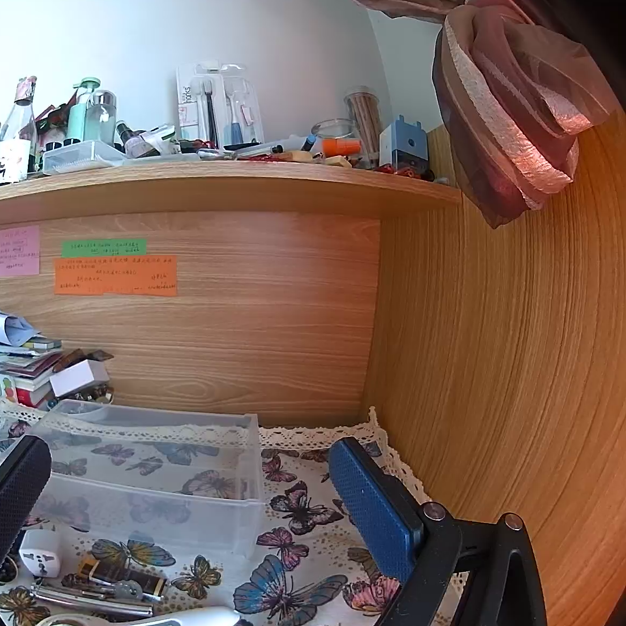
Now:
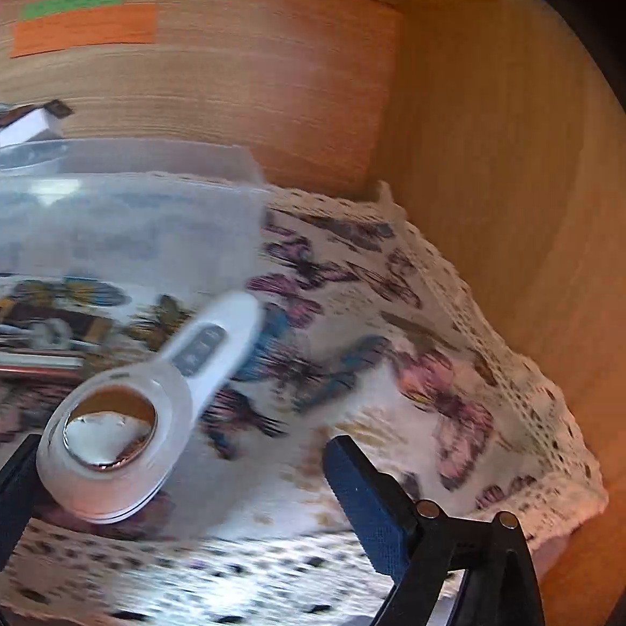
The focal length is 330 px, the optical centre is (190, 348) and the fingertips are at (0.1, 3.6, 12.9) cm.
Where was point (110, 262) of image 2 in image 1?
[158, 527]
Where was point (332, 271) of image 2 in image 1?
[320, 515]
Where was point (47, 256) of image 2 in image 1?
[111, 515]
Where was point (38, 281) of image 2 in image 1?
[109, 541]
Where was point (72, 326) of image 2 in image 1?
[141, 584]
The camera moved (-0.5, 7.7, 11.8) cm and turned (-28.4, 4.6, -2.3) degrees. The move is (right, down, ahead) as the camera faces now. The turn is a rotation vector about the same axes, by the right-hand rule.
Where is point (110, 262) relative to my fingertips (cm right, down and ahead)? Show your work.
Match in image 1: (158, 527)
Lens distortion: too large to triangulate
Depth ≈ 19.8 cm
Right of the camera ≈ -5.0 cm
Down from the camera ≈ -5.4 cm
Offset = (right, down, depth) − fingertips = (-5.0, -5.4, 19.8) − (0.1, 3.6, 12.9) = (-5.1, -9.0, 6.9) cm
Would the fingertips close on that exact spot? no
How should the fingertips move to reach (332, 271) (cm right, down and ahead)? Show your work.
Match in image 1: (320, 515)
Lens distortion: too large to triangulate
Depth ≈ 24.3 cm
Right of the camera ≈ 11.4 cm
Down from the camera ≈ -6.1 cm
Offset = (right, down, depth) − fingertips = (11.4, -6.1, 24.3) − (0.1, 3.6, 12.9) = (11.3, -9.7, 11.4) cm
Would the fingertips close on that exact spot? no
